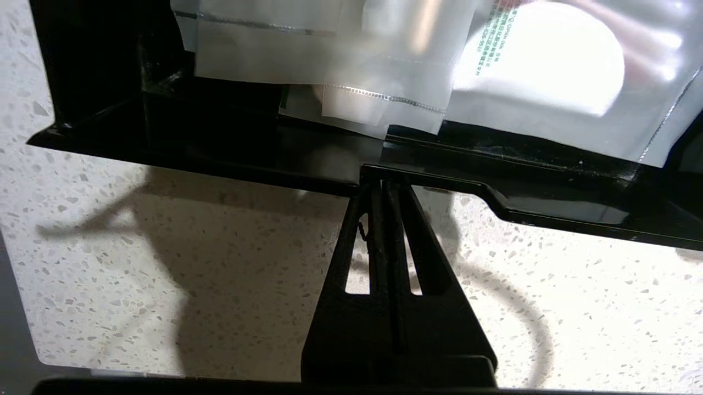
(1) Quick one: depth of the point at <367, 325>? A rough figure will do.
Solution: Depth: 0.08 m.
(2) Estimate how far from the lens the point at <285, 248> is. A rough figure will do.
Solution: Its depth is about 0.17 m.
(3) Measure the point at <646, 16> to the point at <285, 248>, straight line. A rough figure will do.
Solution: They're about 0.16 m apart.
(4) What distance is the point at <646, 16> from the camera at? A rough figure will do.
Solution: About 0.11 m from the camera.
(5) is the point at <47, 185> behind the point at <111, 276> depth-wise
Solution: No.
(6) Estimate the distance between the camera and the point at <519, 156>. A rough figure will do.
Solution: The depth is 0.14 m.
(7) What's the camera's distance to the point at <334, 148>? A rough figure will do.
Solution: 0.12 m from the camera.
